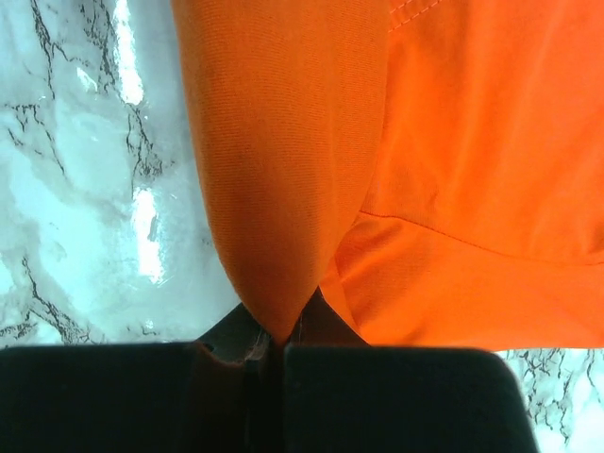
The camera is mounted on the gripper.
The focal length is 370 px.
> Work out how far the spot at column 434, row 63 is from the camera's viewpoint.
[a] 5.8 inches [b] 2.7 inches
a
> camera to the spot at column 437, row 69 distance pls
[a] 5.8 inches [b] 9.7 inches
a
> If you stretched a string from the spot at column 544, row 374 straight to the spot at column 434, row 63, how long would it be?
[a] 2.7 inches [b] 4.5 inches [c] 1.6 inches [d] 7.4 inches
d
